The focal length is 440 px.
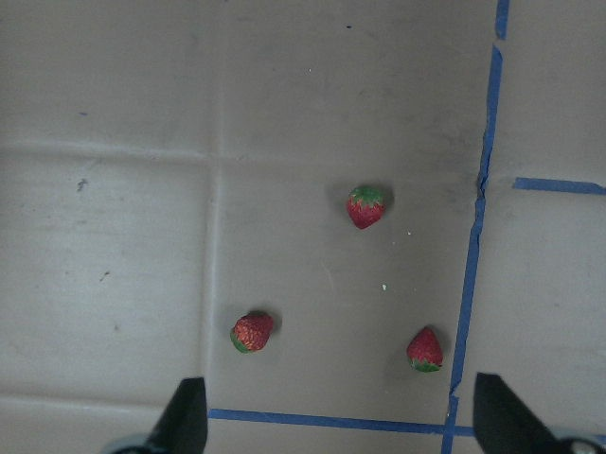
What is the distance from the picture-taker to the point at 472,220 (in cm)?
37.7

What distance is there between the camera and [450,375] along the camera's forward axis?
0.397m

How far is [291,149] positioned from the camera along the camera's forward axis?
370 millimetres

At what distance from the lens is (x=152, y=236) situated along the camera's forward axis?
38.1cm

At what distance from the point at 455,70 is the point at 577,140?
11.8cm

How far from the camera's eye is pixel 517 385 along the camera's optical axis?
39.7cm

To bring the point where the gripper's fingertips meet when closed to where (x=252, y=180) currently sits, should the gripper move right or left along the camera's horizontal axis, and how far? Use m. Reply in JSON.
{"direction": "left", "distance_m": 0.056}

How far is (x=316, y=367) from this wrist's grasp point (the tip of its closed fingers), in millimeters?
246

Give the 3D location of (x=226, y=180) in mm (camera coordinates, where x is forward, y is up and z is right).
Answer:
(374, 41, -66)

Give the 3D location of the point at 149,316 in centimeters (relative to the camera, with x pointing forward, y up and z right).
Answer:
(39.1, -7.8, -13.8)

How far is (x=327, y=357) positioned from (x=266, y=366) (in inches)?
2.18

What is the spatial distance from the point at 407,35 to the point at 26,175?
0.340m

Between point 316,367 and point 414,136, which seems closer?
point 414,136

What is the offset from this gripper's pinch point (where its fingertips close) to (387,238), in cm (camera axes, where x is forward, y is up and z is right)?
(22.0, 4.9, 6.0)

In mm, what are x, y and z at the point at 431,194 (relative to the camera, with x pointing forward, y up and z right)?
(374, 29, 108)

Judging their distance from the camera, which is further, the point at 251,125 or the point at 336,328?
the point at 336,328

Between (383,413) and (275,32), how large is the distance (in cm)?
34.6

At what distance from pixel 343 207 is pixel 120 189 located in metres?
0.191

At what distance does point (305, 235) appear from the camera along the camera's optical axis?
0.380 meters

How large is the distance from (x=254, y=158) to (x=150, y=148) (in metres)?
0.088

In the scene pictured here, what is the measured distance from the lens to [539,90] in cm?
36.1

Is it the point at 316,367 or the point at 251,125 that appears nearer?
the point at 251,125

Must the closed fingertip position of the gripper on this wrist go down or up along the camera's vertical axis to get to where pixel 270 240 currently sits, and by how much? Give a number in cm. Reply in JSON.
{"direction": "up", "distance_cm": 4.7}

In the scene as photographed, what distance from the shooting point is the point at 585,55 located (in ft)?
1.169

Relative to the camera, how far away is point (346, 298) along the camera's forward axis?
0.388 metres
